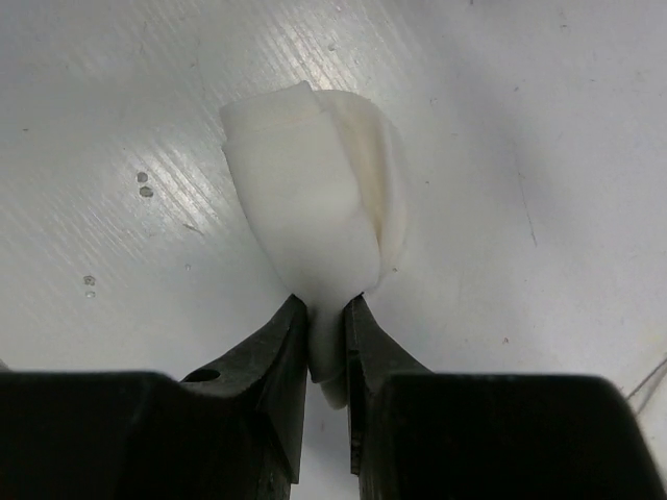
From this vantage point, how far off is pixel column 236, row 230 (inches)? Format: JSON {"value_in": 5.9}
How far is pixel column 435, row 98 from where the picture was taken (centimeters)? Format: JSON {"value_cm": 14.8}
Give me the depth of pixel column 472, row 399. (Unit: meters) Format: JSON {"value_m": 0.033}
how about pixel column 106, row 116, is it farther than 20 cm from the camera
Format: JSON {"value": false}
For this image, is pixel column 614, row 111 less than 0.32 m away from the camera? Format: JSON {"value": true}
